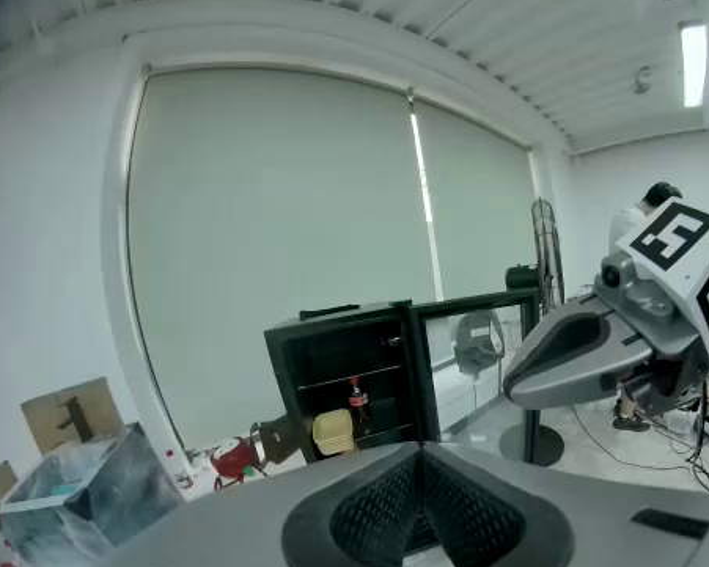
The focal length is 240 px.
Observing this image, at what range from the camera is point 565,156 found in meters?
2.505

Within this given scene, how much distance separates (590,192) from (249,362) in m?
4.514

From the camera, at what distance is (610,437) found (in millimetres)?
714

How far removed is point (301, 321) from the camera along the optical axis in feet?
2.344

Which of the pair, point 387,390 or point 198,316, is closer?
point 387,390

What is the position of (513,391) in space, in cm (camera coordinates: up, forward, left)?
(-7.6, 13.2, -11.1)

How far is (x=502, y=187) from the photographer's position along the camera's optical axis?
6.862ft

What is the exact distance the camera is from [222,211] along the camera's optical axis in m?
1.218

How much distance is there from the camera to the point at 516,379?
0.140 metres

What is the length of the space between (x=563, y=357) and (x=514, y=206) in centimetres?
269.5

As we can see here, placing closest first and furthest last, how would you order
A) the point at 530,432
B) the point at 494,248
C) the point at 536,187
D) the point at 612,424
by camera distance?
1. the point at 530,432
2. the point at 612,424
3. the point at 494,248
4. the point at 536,187

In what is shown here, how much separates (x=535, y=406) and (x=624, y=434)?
1.814 meters

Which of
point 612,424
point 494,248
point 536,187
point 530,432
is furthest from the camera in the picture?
point 536,187

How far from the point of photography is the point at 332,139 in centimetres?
146.7

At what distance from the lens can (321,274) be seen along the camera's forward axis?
1.379 meters

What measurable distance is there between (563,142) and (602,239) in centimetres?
157.2

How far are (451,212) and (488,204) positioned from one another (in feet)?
1.694

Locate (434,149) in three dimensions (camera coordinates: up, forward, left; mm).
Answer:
(1108, 1775, -589)

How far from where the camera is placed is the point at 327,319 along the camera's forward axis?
0.630 meters

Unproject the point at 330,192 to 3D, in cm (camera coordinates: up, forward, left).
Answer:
(54.1, 143.8, 15.1)

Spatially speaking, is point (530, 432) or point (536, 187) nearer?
point (530, 432)

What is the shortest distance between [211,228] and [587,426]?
2.563m

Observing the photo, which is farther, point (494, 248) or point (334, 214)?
point (494, 248)
